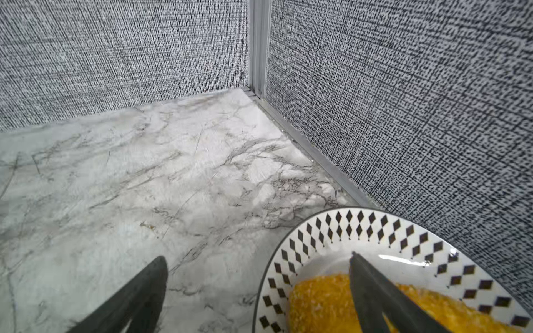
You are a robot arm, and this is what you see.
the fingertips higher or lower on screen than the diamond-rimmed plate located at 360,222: Lower.
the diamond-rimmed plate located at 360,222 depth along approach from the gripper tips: 8.7 centimetres.
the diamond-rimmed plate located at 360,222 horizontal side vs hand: Right.
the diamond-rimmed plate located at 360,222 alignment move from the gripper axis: 10.5 centimetres to the right, 5.3 centimetres down.
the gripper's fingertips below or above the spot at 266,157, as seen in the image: Below.
